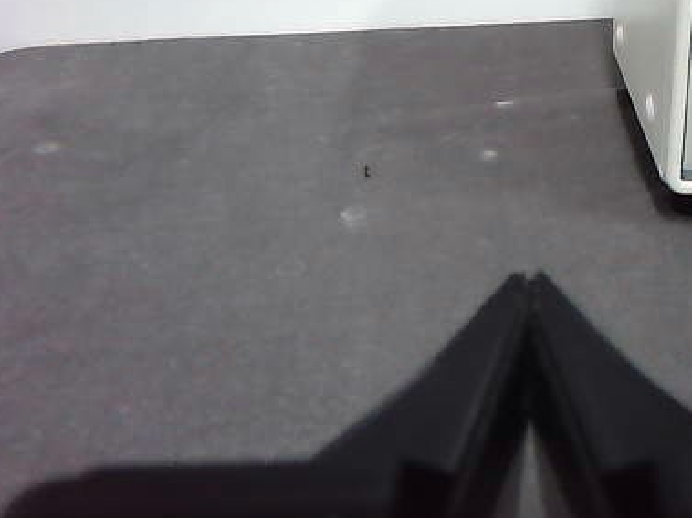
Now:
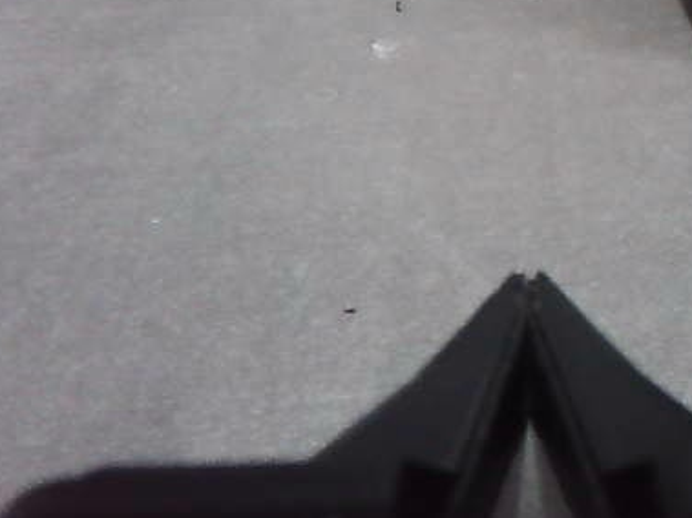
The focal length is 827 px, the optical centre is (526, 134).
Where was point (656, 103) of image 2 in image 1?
[615, 269]
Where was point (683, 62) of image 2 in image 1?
[639, 226]
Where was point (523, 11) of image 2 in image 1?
[487, 175]
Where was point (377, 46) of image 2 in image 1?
[345, 215]
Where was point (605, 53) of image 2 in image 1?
[565, 218]
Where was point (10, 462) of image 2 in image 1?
out of view
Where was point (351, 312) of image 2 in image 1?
hidden
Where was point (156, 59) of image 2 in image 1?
[128, 233]
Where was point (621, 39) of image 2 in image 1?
[580, 202]
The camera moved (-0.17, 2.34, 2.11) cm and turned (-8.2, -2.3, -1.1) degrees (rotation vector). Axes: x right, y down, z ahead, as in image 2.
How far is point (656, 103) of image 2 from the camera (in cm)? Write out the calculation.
In image 1: (615, 269)
Lens distortion: small
Without the rotation = (615, 269) rotated by (8.2, 2.3, 1.1) degrees = (646, 152)
Parallax in y = 152 − 103 = 49 px
Pixels from centre = 152 − 134 = 18 px
Depth = (focal length × move down − pixels from centre × move ahead) / parallax = (827 × 2.34 − 18 × 2.11) / 49 = (1935.18 − 37.98) / 49 = 1897.2 / 49 = 38.7 cm
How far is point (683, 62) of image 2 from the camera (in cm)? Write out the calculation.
In image 1: (639, 226)
Lens distortion: small
Without the rotation = (639, 226) rotated by (8.2, 2.3, 1.1) degrees = (672, 110)
Parallax in y = 110 − 62 = 48 px
Pixels from centre = 110 − 134 = -24 px
Depth = (focal length × move down − pixels from centre × move ahead) / parallax = (827 × 2.34 − (-24) × 2.11) / 48 = (1935.18 − (-50.64)) / 48 = 1985.82 / 48 = 41.4 cm
